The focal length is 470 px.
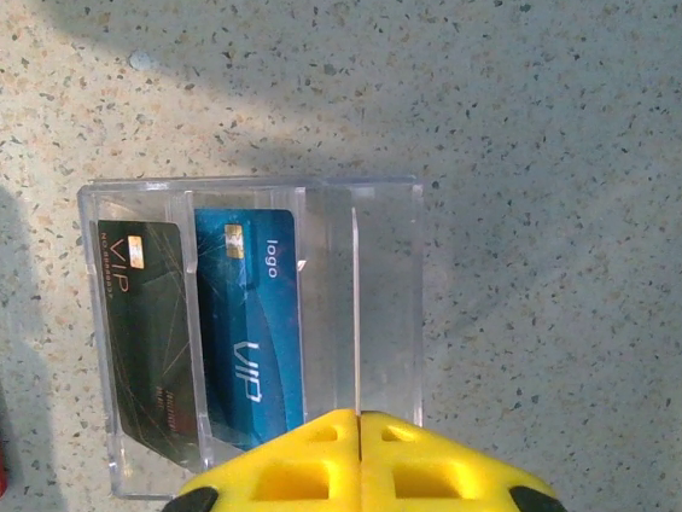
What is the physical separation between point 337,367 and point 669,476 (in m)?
0.180

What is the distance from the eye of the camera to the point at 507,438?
0.217 m

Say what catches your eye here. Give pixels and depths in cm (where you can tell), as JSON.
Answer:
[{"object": "dark card", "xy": [141, 329], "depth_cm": 16.4}, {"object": "blue card", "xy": [250, 329], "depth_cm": 15.1}, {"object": "clear tray", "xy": [389, 315]}]

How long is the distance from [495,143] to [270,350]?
0.125m

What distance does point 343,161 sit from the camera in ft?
0.629

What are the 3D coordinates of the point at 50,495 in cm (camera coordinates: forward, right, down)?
(20.1, -12.3, 10.2)

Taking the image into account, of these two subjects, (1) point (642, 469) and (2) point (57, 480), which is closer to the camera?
(2) point (57, 480)

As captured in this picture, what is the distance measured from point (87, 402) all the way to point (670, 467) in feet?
0.904

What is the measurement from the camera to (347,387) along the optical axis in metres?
0.204

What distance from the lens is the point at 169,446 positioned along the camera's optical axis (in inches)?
6.57

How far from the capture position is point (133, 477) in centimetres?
20.3

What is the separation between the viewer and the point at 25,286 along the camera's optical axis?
188 millimetres

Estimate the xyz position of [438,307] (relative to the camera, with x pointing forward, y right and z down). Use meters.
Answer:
(0.204, 0.043, 0.022)

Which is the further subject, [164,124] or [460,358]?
[460,358]

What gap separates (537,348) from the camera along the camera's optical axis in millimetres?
212

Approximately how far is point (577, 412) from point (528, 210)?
10.0 centimetres

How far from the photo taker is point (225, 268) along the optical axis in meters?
0.151
